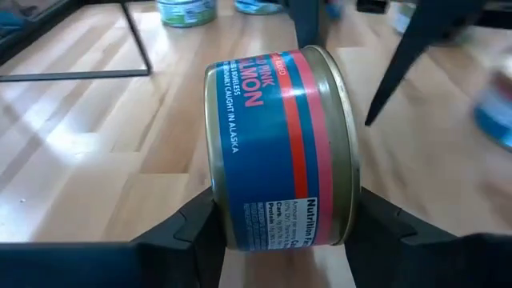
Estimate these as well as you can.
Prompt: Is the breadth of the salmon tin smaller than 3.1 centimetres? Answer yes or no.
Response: No.

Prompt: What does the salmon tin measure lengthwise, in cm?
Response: 6.9

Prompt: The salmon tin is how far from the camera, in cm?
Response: 7.6

